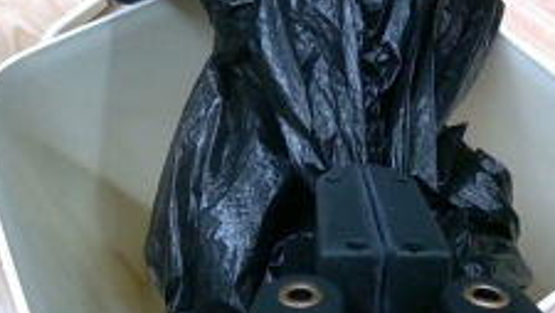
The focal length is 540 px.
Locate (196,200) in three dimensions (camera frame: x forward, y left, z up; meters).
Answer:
(0.135, 0.020, -0.011)

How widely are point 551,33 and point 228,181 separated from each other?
1.091ft

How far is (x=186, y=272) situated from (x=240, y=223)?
0.020 meters

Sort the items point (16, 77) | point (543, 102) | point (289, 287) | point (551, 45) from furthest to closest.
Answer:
point (551, 45) → point (16, 77) → point (543, 102) → point (289, 287)

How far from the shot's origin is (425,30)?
0.485 ft

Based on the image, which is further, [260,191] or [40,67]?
[40,67]

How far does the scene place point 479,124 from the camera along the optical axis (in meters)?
0.185

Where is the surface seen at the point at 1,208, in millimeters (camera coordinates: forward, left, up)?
(149, 75, -14)

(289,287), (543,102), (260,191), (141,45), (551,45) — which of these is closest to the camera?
(289,287)

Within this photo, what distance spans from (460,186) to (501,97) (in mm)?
48

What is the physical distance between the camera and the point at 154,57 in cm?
20.9

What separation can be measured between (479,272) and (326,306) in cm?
6.2

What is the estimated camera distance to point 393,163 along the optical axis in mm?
136

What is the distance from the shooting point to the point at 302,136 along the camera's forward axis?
0.129m

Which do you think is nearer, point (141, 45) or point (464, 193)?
point (464, 193)

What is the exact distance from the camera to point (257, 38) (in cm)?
14.1

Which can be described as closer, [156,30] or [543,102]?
[543,102]

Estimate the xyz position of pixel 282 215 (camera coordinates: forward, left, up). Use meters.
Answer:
(0.127, -0.001, -0.014)

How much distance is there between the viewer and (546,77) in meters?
0.159

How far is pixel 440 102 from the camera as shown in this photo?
146 mm

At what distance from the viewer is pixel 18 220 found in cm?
15.6

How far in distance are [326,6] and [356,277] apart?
0.284 feet

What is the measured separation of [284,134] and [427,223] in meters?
0.053
